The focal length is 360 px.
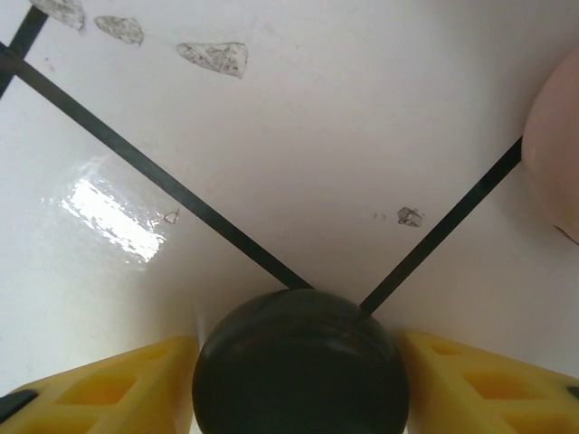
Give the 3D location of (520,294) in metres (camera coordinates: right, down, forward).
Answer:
(0.057, 0.018, 0.088)

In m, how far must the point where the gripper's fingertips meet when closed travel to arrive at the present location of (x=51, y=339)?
0.065

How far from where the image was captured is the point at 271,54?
0.076m

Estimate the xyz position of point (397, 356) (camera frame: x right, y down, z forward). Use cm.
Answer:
(2.5, 3.1, 8.1)

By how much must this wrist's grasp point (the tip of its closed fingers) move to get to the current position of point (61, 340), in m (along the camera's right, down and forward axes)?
(-0.062, -0.003, 0.001)

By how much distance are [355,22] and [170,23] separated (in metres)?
0.039

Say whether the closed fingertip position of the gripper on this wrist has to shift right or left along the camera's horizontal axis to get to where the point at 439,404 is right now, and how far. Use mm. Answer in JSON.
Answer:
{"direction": "right", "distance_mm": 28}

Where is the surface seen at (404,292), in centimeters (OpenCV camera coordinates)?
(2.9, 1.8, 8.8)

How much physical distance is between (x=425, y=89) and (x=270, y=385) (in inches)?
2.84

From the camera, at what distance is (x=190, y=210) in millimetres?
84

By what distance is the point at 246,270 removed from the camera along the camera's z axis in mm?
88

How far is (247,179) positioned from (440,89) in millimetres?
47

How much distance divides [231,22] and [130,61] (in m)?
0.023

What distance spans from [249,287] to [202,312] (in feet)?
0.046

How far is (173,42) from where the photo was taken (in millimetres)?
76

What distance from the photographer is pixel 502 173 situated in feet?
0.265

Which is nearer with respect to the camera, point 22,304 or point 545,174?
point 545,174

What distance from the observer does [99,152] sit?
0.268 ft

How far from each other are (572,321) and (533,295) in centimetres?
1.3

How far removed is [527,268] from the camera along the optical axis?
0.086 meters

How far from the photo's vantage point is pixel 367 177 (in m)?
0.082

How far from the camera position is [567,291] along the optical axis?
87 millimetres
